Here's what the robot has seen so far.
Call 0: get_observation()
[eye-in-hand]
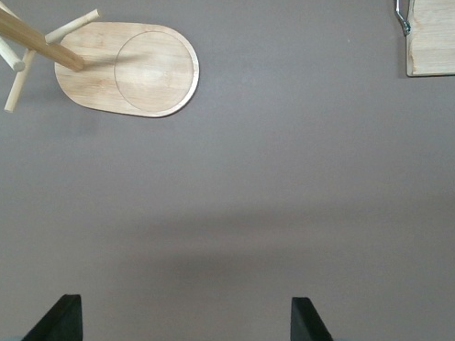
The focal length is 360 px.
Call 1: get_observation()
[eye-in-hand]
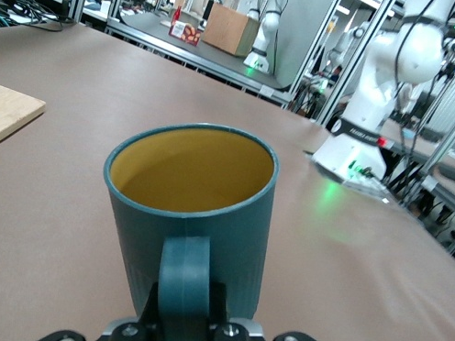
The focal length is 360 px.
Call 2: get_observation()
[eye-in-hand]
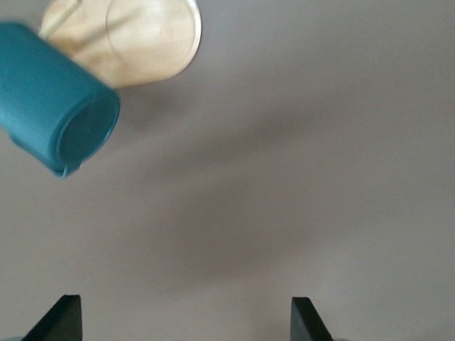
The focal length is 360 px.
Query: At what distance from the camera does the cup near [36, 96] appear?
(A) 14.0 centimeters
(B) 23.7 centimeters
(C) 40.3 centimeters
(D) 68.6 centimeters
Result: B
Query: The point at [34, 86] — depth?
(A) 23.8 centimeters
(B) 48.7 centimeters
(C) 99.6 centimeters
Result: A
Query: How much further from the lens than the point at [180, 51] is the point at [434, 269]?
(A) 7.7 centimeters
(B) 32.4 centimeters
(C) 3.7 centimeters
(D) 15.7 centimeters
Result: D
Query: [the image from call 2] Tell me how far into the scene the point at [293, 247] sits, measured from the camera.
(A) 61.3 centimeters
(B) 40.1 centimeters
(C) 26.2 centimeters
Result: A
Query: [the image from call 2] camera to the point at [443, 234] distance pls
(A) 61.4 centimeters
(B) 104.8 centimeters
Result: A
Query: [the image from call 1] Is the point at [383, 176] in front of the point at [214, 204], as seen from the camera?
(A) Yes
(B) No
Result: B
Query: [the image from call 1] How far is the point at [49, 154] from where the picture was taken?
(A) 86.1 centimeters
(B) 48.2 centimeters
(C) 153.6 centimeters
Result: B
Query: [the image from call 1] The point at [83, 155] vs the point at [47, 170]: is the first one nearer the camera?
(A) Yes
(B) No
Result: B
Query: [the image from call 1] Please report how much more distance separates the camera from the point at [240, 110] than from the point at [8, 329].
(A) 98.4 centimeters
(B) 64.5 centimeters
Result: A
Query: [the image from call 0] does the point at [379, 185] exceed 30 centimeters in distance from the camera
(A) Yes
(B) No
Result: A
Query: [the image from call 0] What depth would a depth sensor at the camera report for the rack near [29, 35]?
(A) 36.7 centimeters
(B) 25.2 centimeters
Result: A
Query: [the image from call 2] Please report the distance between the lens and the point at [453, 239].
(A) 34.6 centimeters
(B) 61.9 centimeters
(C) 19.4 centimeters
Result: B
